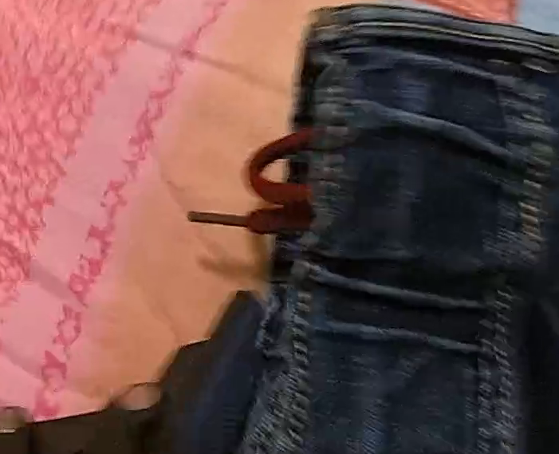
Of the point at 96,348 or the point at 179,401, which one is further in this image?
the point at 96,348

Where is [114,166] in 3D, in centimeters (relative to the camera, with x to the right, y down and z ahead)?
(-4.7, -1.5, 13.1)

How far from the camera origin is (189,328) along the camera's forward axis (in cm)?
12.0

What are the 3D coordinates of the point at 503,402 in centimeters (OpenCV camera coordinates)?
(4.1, 3.5, 8.3)

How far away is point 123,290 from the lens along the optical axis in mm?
122

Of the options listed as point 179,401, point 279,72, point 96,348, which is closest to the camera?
point 179,401

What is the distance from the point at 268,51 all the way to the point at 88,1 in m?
0.068

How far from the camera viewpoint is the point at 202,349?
8.9 centimetres

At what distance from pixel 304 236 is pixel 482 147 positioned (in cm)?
3.9

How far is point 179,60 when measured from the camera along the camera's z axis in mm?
139

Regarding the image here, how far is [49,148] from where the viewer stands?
0.133m

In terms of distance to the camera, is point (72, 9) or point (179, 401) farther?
point (72, 9)

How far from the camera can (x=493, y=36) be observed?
95mm

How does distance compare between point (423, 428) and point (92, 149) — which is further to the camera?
point (92, 149)

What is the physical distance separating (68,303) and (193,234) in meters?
0.040

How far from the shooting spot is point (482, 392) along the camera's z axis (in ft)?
0.273

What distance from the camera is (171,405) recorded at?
0.078 m

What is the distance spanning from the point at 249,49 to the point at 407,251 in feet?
0.280

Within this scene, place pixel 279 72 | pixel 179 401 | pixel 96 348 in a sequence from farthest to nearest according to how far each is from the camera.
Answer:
pixel 279 72 → pixel 96 348 → pixel 179 401

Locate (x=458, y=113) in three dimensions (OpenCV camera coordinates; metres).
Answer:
(0.035, -0.022, 0.090)

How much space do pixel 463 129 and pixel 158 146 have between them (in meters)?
0.082

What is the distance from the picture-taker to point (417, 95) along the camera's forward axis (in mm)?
91
